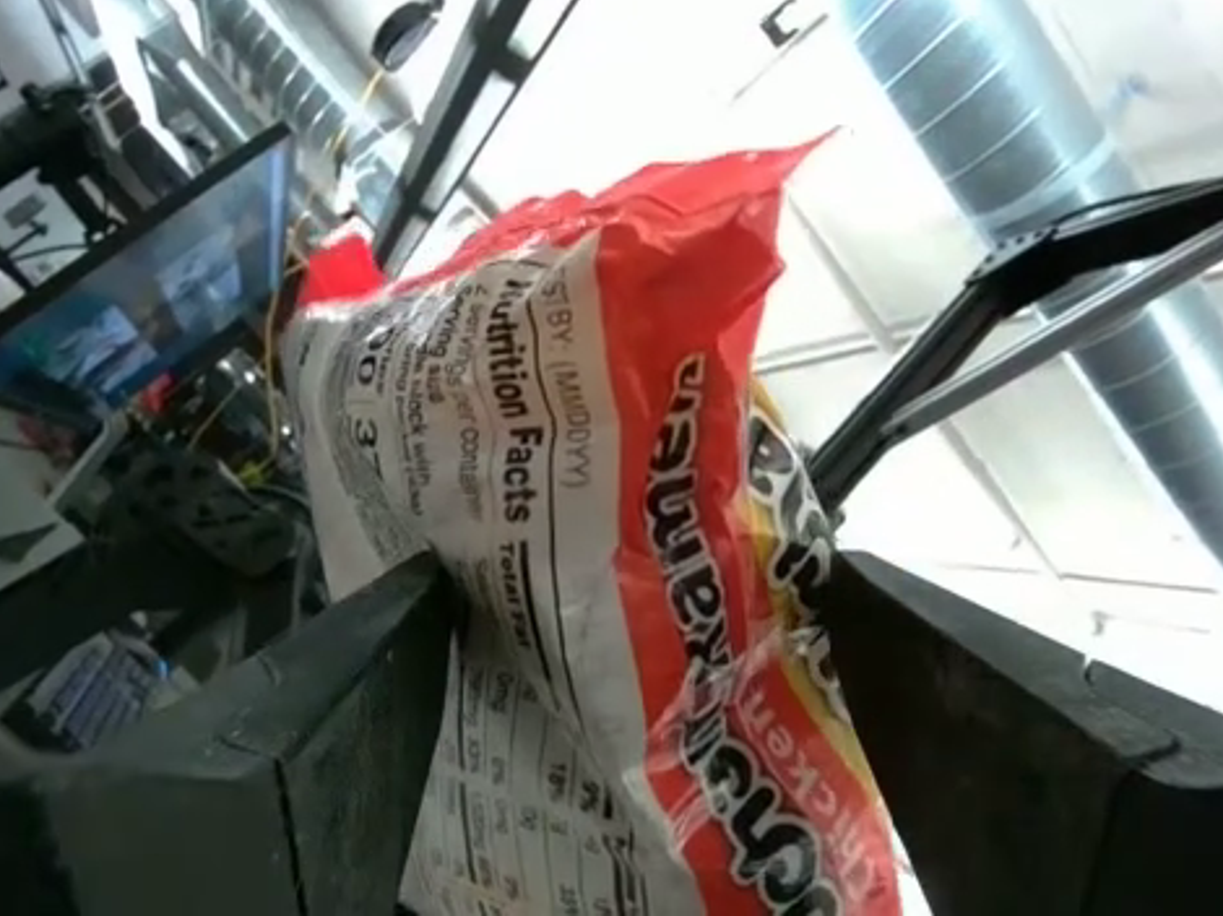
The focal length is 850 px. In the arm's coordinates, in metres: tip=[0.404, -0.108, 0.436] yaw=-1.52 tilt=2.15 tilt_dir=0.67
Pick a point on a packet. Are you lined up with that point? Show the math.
Packet: pixel (586, 474)
Going straight down, the gripper lands at: (542, 716)
Error right in the image ~ -0.011 m (measured parallel to the ground, though from here the point appears right of the landing spot)
Error up in the image ~ -0.021 m (measured parallel to the ground, though from here the point appears above the landing spot)
Image right, in the arm's axes = (cos(yaw), sin(yaw)) = (cos(-1.52), sin(-1.52)) = (0.051, -0.999)
Image up, in the arm's axes = (-sin(yaw), cos(yaw)) = (0.999, 0.051)
Move = error right * image right + error up * image up = -0.011 * (0.051, -0.999) + (-0.021) * (0.999, 0.051) = (-0.022, 0.010) m
Target = tip + move = (0.404, -0.108) + (-0.022, 0.010) = (0.382, -0.098) m
Distance to move = sqrt((-0.022)**2 + 0.010**2) = 0.024 m
Lined up (within 0.02 m)? 0.024 >= 0.02, so no
